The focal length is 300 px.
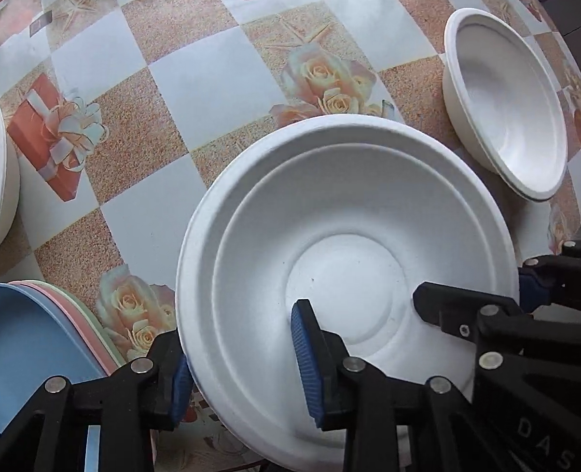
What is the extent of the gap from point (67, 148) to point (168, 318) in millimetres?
121

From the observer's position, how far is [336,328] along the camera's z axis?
5.19 inches

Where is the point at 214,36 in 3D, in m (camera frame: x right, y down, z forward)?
(-0.042, -0.122, 0.147)

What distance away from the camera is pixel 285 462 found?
0.080m

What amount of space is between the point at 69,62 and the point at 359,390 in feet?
0.777

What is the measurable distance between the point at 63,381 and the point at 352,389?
0.273 ft

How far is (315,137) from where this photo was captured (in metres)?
0.103

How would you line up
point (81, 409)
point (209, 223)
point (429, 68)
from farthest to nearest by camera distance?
point (429, 68) → point (209, 223) → point (81, 409)

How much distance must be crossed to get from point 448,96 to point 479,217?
0.324ft

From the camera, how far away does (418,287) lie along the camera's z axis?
131 millimetres

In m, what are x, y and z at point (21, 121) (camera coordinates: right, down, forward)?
(-0.180, -0.080, 0.129)

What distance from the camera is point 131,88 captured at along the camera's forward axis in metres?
0.141

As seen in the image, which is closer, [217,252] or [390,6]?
[217,252]

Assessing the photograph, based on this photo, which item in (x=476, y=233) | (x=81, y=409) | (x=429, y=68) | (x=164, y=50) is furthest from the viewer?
(x=429, y=68)

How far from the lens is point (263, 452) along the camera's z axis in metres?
0.080

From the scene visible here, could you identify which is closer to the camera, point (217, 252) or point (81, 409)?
point (81, 409)

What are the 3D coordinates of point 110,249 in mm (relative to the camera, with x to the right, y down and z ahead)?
(-100, 8, 144)

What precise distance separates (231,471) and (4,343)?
0.615ft

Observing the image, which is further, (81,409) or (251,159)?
(251,159)

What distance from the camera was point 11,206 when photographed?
120mm

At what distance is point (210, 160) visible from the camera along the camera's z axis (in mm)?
150

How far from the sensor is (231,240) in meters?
0.105

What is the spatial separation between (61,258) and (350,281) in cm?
16.5
